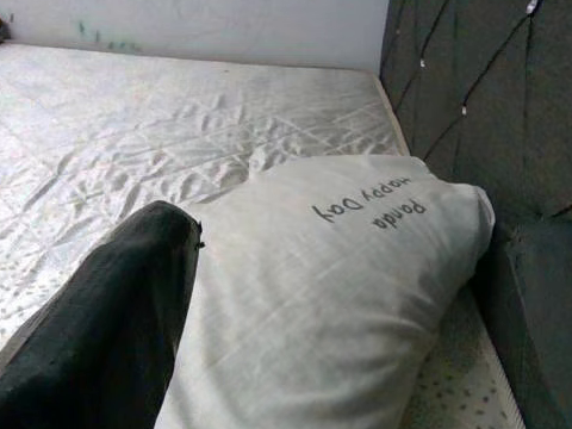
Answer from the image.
Prompt: i need the depth for the spot at (228, 274)
A rough figure will do.
Response: Estimated at 416 mm.

Prompt: Compute the depth of the spot at (60, 225) in camera coordinates. A rough figure will do.
Response: Looks like 730 mm.

Prompt: Camera distance of the spot at (480, 385)? A rough figure will do.
Response: Depth: 521 mm.

Prompt: In the actual world, the spot at (147, 101) is how far from the spot at (480, 385)? A rough figure will do.
Response: 899 mm

Prompt: nearer the camera? the spot at (535, 69) or the spot at (187, 225)
Response: Going with the spot at (187, 225).

Prompt: Guess how far the spot at (147, 101) is from the lens. A rough figure will do.
Response: Somewhere near 1106 mm.

Prompt: does the spot at (6, 240) exceed 310 mm in distance from the camera
True or false?
Response: True

